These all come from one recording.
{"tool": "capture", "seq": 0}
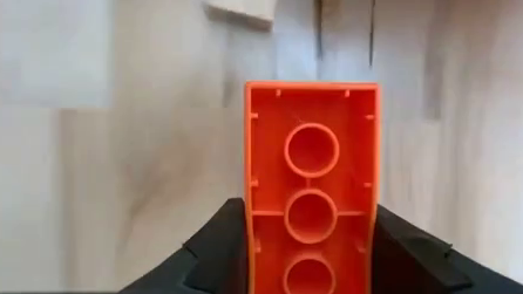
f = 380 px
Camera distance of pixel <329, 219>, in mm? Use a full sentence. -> The estimated depth of pixel <329, 219> from the camera is 91 millimeters.
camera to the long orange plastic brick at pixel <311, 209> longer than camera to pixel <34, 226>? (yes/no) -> No
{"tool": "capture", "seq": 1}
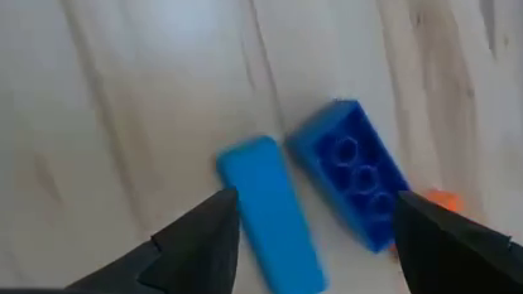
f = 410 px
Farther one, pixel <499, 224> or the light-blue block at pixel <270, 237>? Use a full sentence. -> Comparing pixel <499, 224> with the light-blue block at pixel <270, 237>, the object at greater depth is pixel <499, 224>.
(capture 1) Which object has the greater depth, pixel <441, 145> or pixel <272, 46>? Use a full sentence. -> As for pixel <441, 145> and pixel <272, 46>, the farther away is pixel <441, 145>.
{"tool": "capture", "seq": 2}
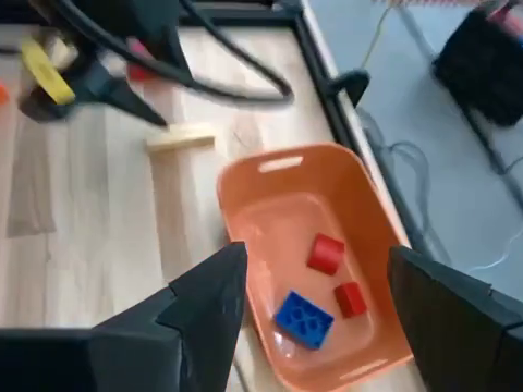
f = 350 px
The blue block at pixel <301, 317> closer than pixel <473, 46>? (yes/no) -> Yes
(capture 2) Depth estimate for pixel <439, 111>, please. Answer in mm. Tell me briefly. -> Pixel <439, 111> sits 1766 millimeters from the camera.
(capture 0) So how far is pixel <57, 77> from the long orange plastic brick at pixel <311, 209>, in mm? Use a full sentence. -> distance from pixel <57, 77> to the long orange plastic brick at pixel <311, 209> is roughly 114 millimeters
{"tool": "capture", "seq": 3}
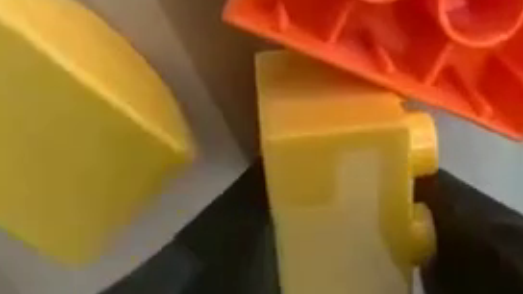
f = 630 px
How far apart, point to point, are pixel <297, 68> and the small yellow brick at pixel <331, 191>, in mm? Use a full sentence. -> The vector from pixel <297, 68> to the small yellow brick at pixel <331, 191> has a length of 22 millimeters.
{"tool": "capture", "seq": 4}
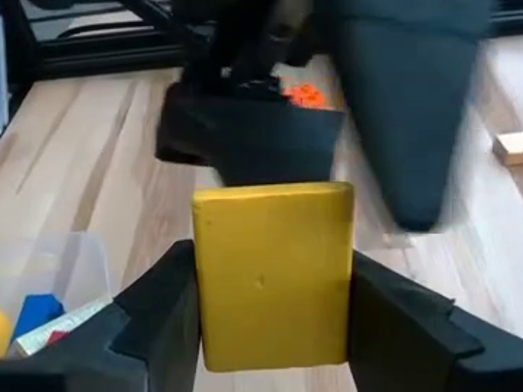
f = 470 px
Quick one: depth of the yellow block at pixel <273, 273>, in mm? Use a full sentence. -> The distance from the camera to the yellow block at pixel <273, 273> is 89 millimeters.
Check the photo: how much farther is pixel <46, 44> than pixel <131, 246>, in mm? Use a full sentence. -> Taking pixel <131, 246> as the reference, pixel <46, 44> is farther away by 224 millimeters.
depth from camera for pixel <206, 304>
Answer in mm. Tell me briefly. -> Pixel <206, 304> is at a depth of 90 millimeters.
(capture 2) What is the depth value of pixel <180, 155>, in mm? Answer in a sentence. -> The distance between the camera and pixel <180, 155> comes out to 405 millimeters.
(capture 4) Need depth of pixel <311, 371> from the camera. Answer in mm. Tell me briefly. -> The depth of pixel <311, 371> is 297 millimeters.
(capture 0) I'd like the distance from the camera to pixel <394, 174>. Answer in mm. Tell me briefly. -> Pixel <394, 174> sits 155 millimeters from the camera.
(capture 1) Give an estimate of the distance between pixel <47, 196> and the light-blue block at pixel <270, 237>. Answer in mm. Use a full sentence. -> The distance separating pixel <47, 196> and the light-blue block at pixel <270, 237> is roughly 89 millimeters.
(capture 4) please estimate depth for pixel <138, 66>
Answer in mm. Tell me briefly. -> The depth of pixel <138, 66> is 572 millimeters.
